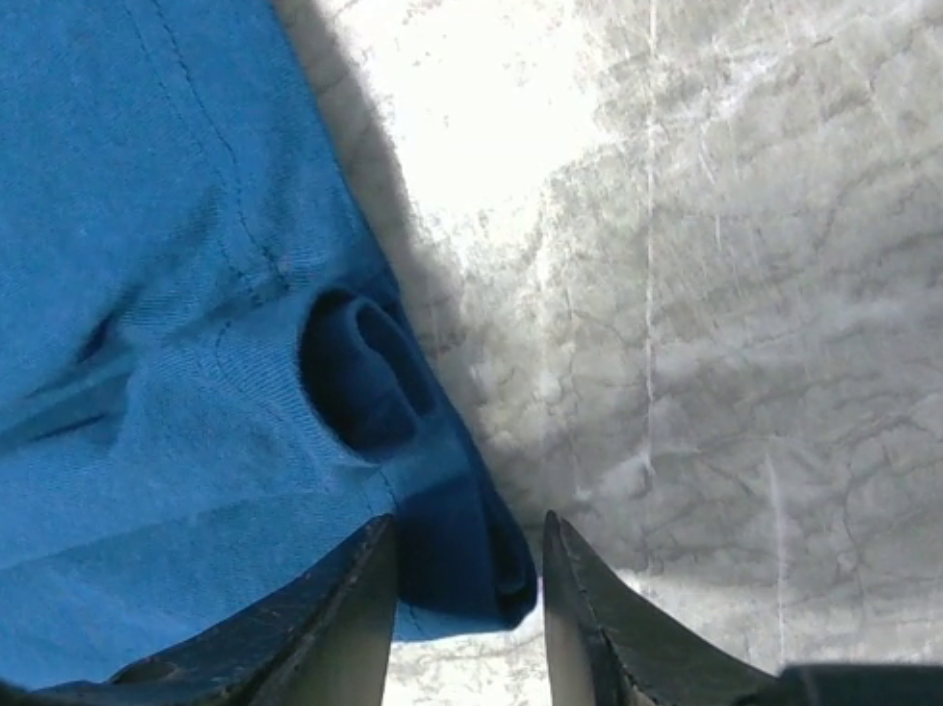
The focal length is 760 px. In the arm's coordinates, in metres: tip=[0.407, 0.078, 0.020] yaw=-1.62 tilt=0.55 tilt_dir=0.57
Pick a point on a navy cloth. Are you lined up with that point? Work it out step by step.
Navy cloth: pixel (147, 379)
Where the gripper would land: (467, 538)
Offset right in the picture ≈ -0.068 m
Offset up in the picture ≈ 0.026 m
Picture right, in the arm's axes = (cos(yaw), sin(yaw)) = (cos(-1.62), sin(-1.62)) = (-0.049, -0.999)
Picture up, in the arm's axes = (-sin(yaw), cos(yaw)) = (0.999, -0.049)
Move = offset right × picture right + offset up × picture up = -0.068 × (-0.049, -0.999) + 0.026 × (0.999, -0.049) = (0.029, 0.067) m
Goal = tip + move = (0.407, 0.078) + (0.029, 0.067) = (0.436, 0.145) m
Length of the move = √(0.029² + 0.067²) = 0.073 m
Lined up (within 0.02 m)? 0.073 ≥ 0.02, so no
